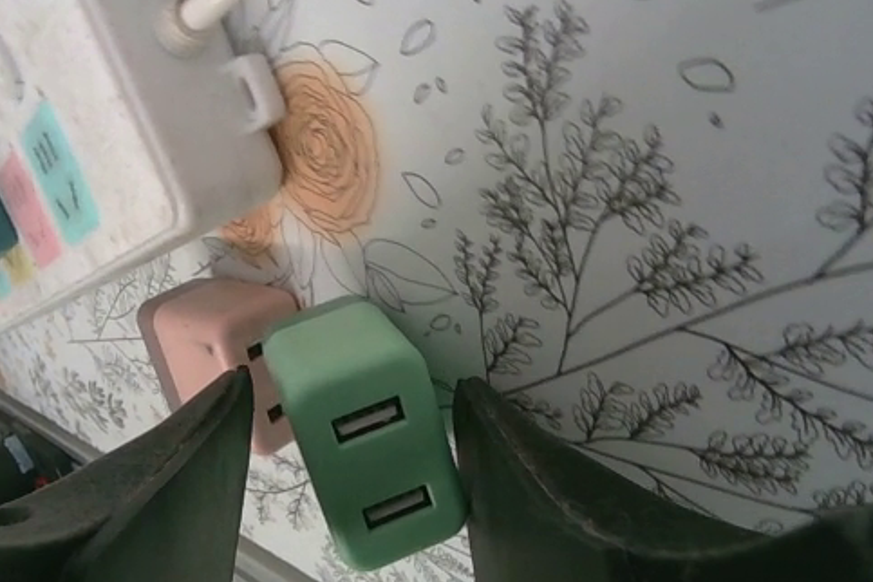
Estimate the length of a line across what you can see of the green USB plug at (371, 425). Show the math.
Real size ≈ 5.6 cm
Edge pixels: (318, 305), (426, 548)
Size in pixels = √((426 - 318)² + (548 - 305)²) = 266 px
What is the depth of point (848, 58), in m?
0.079
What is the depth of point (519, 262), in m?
0.126
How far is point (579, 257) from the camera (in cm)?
11.7
